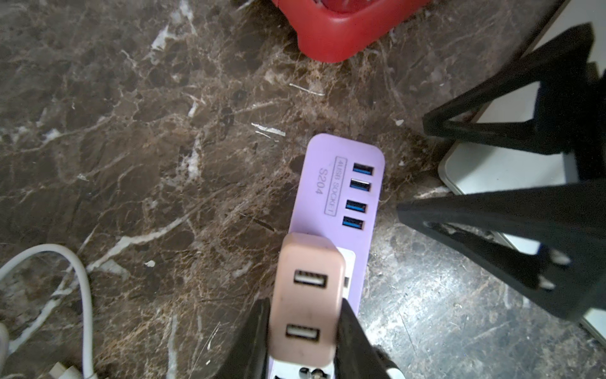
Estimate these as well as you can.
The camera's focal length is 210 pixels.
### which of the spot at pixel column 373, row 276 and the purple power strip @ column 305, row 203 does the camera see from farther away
spot at pixel column 373, row 276

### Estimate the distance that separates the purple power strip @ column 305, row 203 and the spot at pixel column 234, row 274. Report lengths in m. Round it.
0.07

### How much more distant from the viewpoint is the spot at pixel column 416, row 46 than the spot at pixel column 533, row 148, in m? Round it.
0.04

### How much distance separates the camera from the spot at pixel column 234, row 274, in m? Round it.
0.15

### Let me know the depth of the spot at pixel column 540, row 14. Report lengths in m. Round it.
0.19

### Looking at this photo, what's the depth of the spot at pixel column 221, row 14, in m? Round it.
0.16

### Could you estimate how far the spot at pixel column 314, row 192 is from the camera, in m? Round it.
0.13

